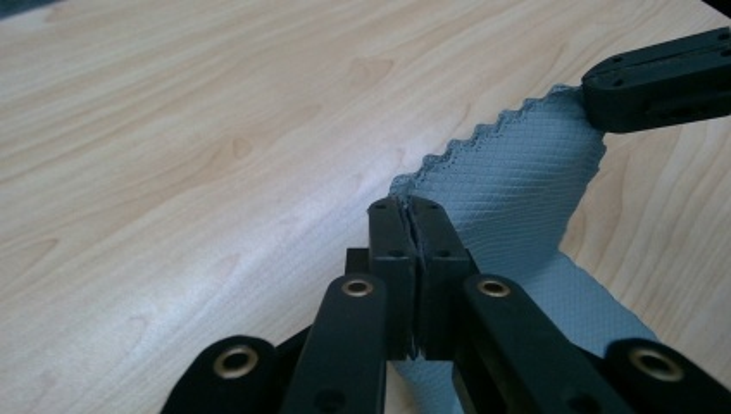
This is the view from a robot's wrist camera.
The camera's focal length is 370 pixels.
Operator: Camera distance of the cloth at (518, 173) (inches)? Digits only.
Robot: 5.1
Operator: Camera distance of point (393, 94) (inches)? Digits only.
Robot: 10.0
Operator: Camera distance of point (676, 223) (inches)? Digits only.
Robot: 9.1
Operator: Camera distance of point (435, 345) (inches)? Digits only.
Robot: 3.0
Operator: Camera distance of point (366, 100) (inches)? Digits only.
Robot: 9.8
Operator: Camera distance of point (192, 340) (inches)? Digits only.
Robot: 6.9
